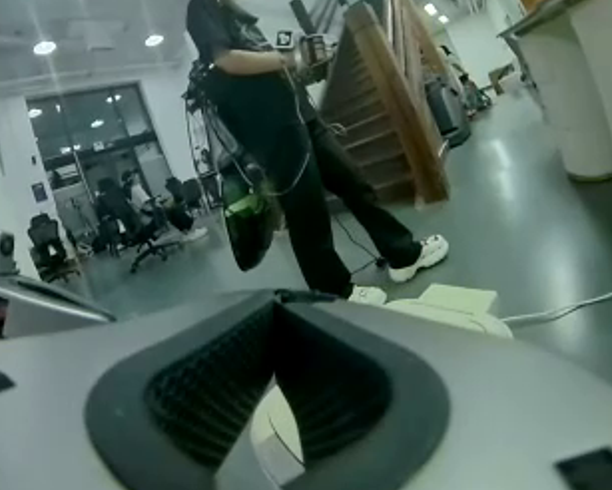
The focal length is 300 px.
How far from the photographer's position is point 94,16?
11.978 feet

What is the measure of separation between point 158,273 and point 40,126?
5270 millimetres

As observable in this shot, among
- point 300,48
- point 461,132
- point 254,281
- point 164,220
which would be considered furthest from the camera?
point 164,220

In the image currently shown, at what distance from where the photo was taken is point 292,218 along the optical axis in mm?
1049

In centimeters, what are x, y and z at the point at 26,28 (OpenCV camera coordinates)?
(-506.0, -344.0, 307.2)

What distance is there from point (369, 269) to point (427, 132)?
90.8cm

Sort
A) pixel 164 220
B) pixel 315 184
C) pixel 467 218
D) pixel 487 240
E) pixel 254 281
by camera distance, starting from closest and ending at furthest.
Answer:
pixel 315 184, pixel 487 240, pixel 467 218, pixel 254 281, pixel 164 220

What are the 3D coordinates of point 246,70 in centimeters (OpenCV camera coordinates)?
(-18.5, -53.7, 81.5)

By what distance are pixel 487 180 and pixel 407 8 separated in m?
2.38

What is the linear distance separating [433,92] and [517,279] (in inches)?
89.17

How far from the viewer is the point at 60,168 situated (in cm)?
512.8

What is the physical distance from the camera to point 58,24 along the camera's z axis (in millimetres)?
3399

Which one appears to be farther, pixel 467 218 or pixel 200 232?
pixel 200 232

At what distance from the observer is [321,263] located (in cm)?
111.9

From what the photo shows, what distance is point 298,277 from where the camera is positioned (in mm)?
1766

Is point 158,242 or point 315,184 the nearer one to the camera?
point 315,184

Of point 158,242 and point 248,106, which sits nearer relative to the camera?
point 248,106

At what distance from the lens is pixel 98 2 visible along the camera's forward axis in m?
3.39

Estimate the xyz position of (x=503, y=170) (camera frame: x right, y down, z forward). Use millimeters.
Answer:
(1260, -394, 1724)

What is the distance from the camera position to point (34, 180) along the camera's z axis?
4.79 metres

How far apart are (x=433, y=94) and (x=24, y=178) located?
7335mm

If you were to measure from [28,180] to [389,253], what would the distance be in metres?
7.01

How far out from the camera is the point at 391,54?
57.60 inches
